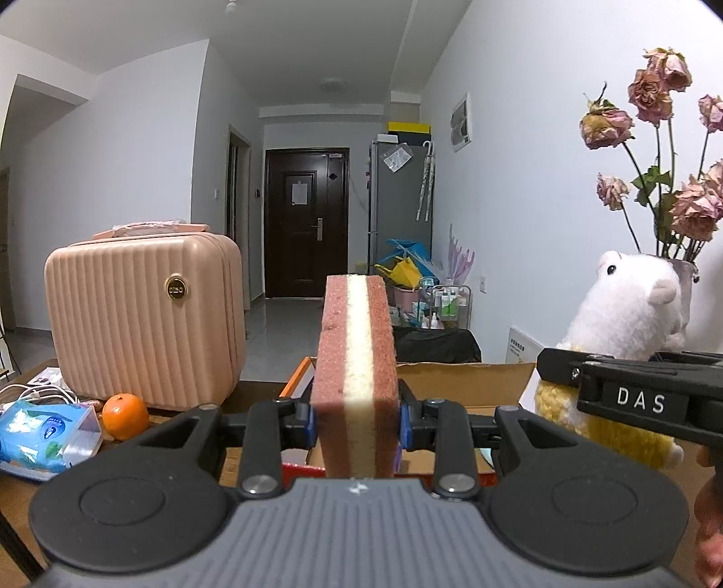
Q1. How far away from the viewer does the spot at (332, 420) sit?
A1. 0.11 meters

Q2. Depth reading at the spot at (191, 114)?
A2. 2.19 meters

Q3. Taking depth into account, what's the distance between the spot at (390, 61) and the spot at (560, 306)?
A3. 2.98 meters

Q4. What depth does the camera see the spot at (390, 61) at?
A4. 2.75 meters

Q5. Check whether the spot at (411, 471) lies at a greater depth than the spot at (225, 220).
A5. nope

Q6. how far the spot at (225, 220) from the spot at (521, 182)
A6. 2.89 meters

